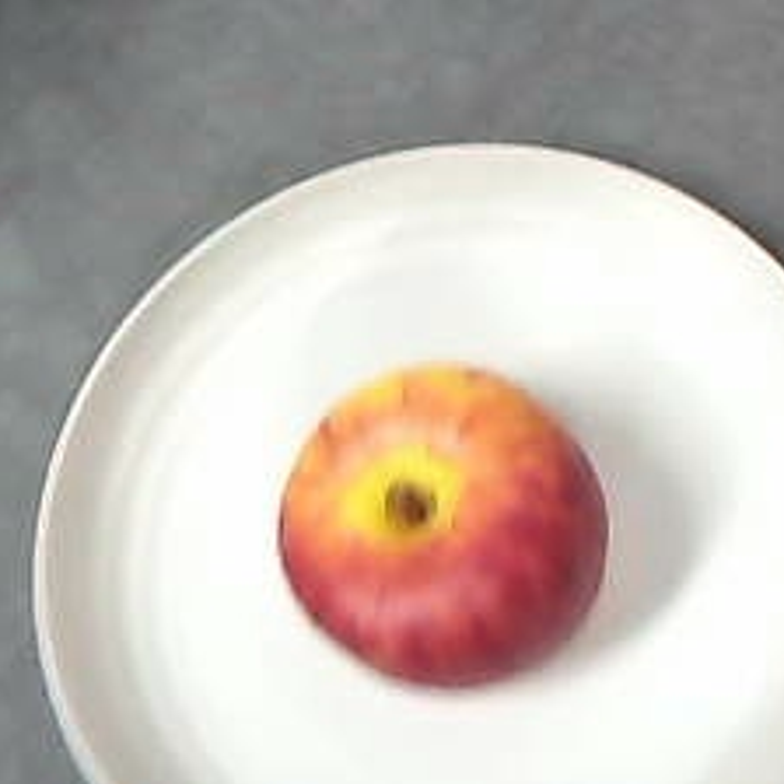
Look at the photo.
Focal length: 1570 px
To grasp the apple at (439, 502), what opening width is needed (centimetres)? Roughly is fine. 7 centimetres
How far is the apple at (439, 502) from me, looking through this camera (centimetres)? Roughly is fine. 32 centimetres
